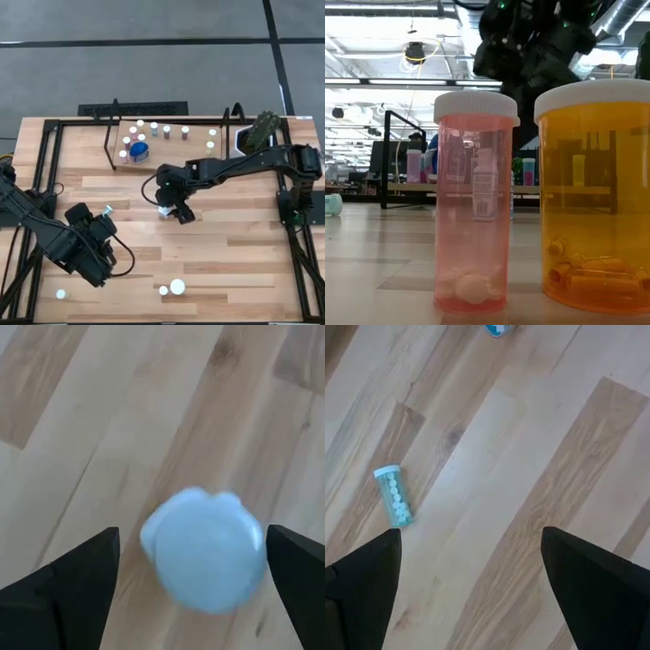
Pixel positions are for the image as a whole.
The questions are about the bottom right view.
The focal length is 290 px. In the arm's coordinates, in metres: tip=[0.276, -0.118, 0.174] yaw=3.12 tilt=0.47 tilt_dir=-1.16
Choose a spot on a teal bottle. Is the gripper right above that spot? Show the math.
Teal bottle: pixel (392, 496)
Going straight down, the gripper lands at: (493, 523)
Offset right in the picture: about -0.103 m
Offset up in the picture: about 0.026 m
Picture right, in the arm's axes = (cos(yaw), sin(yaw)) = (cos(3.12), sin(3.12)) = (-1.000, 0.022)
Picture up, in the arm's axes = (-sin(yaw), cos(yaw)) = (-0.022, -1.000)
Move = offset right * picture right + offset up * picture up = -0.103 * (-1.000, 0.022) + 0.026 * (-0.022, -1.000) = (0.102, -0.028) m
New position = tip + move = (0.276, -0.118) + (0.102, -0.028) = (0.378, -0.146) m
Length of the move = sqrt(0.102^2 + (-0.028)^2) = 0.106 m
Lined up (within 0.02 m)? 0.106 >= 0.02, so no
